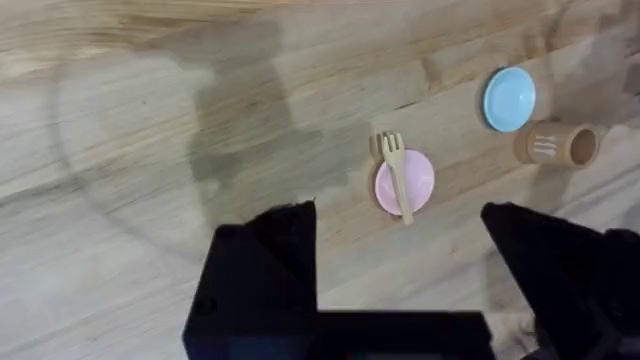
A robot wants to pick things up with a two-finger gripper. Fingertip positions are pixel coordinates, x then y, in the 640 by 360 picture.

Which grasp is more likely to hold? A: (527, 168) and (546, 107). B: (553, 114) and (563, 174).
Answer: B

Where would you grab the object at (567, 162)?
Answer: [[554, 173], [568, 114]]

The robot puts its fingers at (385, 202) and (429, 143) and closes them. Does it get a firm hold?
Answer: No

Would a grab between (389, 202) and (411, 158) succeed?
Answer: No

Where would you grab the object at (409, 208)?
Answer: [[382, 214], [410, 144]]

